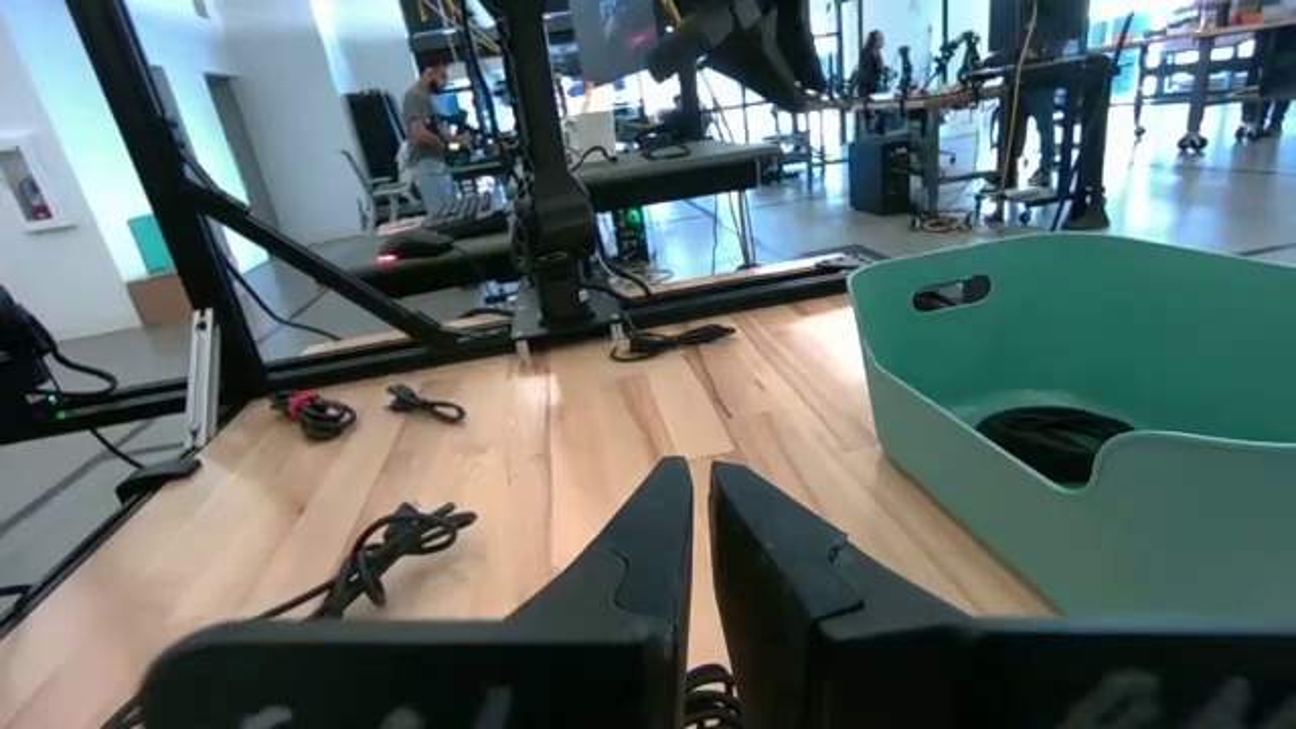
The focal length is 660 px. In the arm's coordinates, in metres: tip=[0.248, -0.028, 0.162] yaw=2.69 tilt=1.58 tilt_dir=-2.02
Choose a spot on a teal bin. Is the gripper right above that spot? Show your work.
Teal bin: at (1137, 331)
Going straight down, the gripper lands: below the image
Gap right in the image ≈ 0.286 m
Gap up in the image ≈ 0.294 m
Image right, in the arm's axes = (cos(yaw), sin(yaw)) = (cos(2.69), sin(2.69)) = (-0.900, 0.436)
Image up, in the arm's axes = (-sin(yaw), cos(yaw)) = (-0.436, -0.900)
Move = gap right × image right + gap up × image up = 0.286 × (-0.900, 0.436) + 0.294 × (-0.436, -0.900) = (-0.386, -0.140) m
Target = tip + move = (0.248, -0.028) + (-0.386, -0.140) = (-0.138, -0.168) m
Distance to move = √((-0.386)² + (-0.140)²) = 0.411 m
Lined up (within 0.02 m)? 0.411 ≥ 0.02, so no
